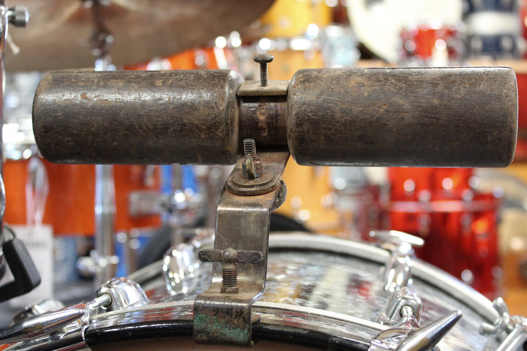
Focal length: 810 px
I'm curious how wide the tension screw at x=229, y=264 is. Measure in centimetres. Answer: Somewhere near 2.8 centimetres.
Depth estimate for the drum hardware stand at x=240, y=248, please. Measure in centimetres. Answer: Estimated at 37.5 centimetres.
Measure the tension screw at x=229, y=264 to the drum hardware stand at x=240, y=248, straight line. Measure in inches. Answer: Around 0.5 inches.
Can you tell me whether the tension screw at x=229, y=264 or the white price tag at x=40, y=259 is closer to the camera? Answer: The tension screw is nearer.
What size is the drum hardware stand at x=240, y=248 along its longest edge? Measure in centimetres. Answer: 9.0 centimetres.
